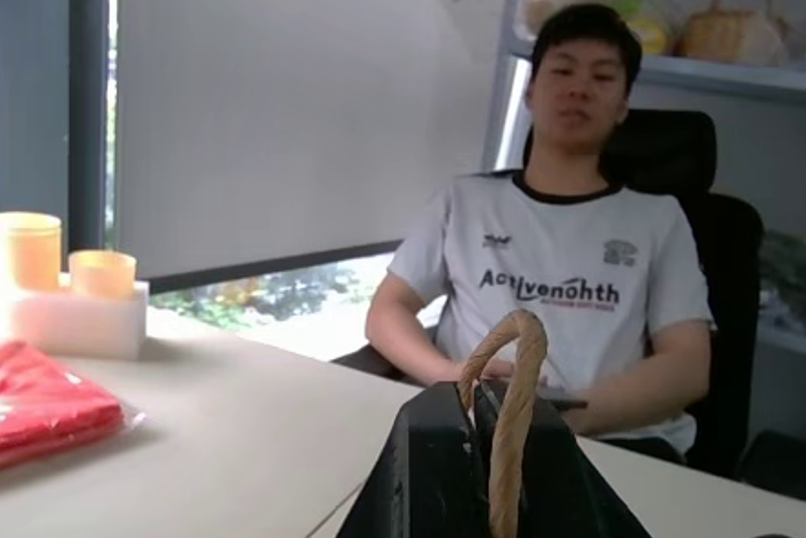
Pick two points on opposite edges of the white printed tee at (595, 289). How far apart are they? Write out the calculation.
True size: about 48.3 cm
Opposite edges: (394, 259), (708, 306)
Size in pixels = sqrt((708 - 394)^2 + (306 - 259)^2) = 317 px
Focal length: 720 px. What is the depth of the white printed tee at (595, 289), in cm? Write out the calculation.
Distance from the camera = focal length * true size / size in pixels = 720 * 48.3 / 317 = 109.7 cm
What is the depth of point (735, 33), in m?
1.314
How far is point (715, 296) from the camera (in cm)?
113.6
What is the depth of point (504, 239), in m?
1.101
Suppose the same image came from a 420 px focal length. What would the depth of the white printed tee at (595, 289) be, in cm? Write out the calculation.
Distance from the camera = focal length * true size / size in pixels = 420 * 48.3 / 317 = 64.0 cm
